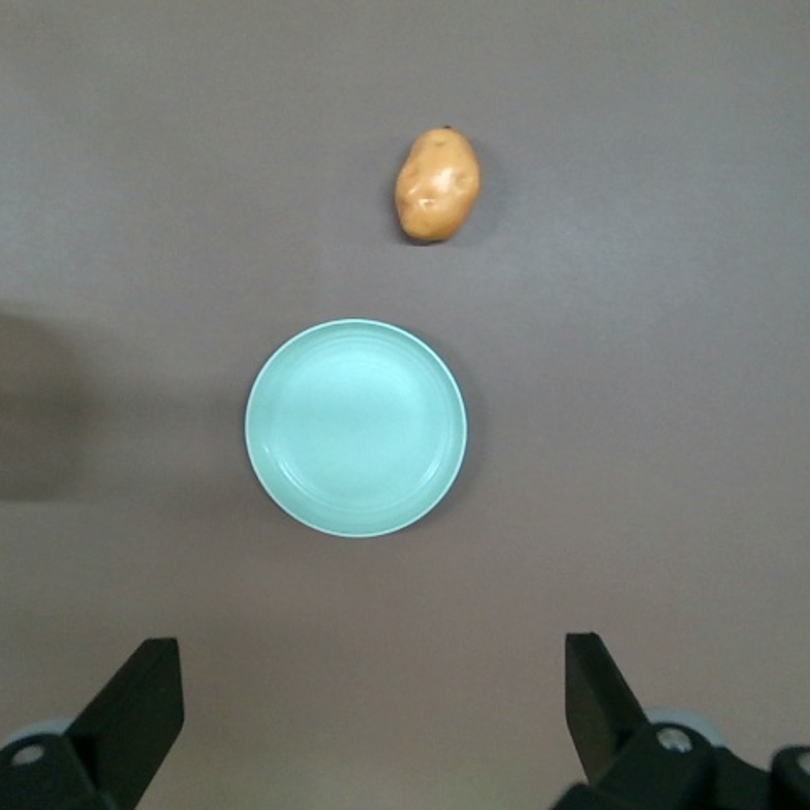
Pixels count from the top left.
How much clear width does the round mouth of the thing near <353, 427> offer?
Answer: 18 centimetres
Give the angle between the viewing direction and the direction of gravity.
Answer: 8 degrees
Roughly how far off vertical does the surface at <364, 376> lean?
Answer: 88 degrees
